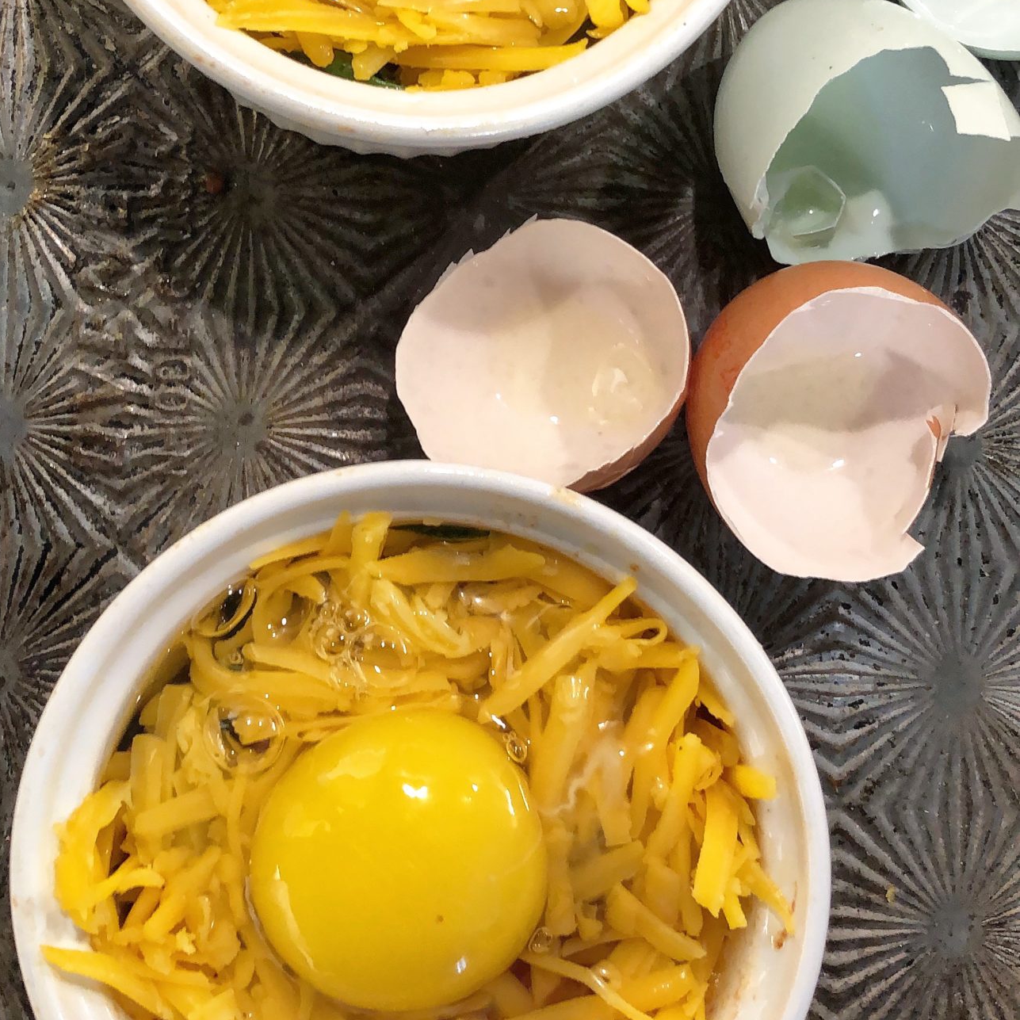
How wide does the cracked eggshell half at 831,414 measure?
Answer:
39 mm
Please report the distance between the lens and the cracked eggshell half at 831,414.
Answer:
207 mm
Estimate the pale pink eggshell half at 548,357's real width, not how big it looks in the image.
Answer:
37 mm
